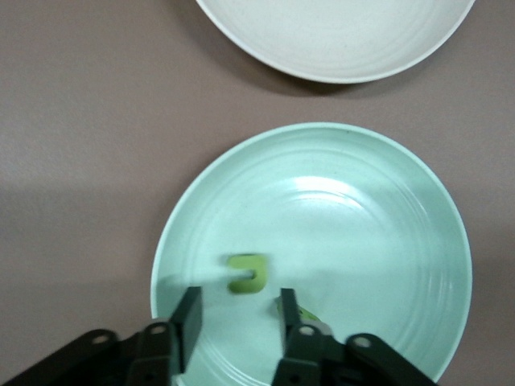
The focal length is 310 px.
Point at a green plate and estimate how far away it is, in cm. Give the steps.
Position in the image: (356, 228)
Endpoints: (155, 258), (468, 248)
Span in the image = √((468 - 155)² + (258 - 248)²) = 313 px
Actual span ≈ 19.5 cm
Depth = focal length · actual span / span in the image = 310 · 19.5 / 313 = 19.3 cm
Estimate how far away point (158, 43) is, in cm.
19.3
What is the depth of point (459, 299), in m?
0.203
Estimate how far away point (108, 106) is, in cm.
19.1
